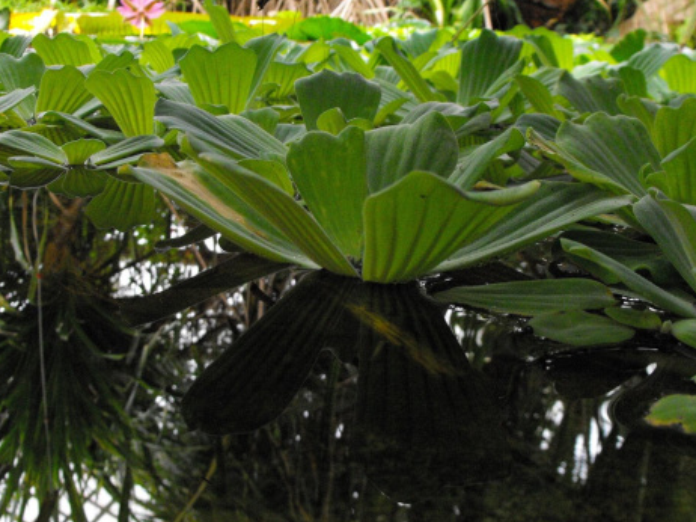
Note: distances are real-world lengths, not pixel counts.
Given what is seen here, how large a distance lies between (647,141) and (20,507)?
64cm

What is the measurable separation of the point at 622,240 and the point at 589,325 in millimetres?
178

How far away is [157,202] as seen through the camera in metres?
0.87

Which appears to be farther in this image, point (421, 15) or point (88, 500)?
point (421, 15)

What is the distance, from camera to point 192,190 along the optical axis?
1.82 feet

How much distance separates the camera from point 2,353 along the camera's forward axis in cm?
42

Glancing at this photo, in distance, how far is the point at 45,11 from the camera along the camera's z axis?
8.10 feet

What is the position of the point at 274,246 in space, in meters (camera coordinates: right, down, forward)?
(-0.05, -0.01, 0.59)

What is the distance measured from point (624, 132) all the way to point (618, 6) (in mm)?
6922

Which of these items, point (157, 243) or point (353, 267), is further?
point (157, 243)

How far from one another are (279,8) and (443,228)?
2513mm

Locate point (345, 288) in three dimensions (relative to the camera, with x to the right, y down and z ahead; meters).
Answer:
(0.00, 0.02, 0.55)

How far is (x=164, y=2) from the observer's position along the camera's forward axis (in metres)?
2.44

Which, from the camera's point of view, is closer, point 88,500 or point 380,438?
point 88,500

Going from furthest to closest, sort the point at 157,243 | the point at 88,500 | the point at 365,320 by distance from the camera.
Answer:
the point at 157,243 → the point at 365,320 → the point at 88,500

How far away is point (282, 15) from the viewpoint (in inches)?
99.6

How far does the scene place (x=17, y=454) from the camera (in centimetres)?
31

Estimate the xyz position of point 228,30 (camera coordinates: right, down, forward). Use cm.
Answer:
(-18, -35, 127)

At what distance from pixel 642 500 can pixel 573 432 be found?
7 cm

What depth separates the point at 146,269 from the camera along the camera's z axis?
622 mm

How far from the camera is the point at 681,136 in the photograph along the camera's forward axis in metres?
0.79

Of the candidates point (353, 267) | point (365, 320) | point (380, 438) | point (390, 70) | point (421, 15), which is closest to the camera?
point (380, 438)

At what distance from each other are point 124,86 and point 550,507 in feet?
2.29
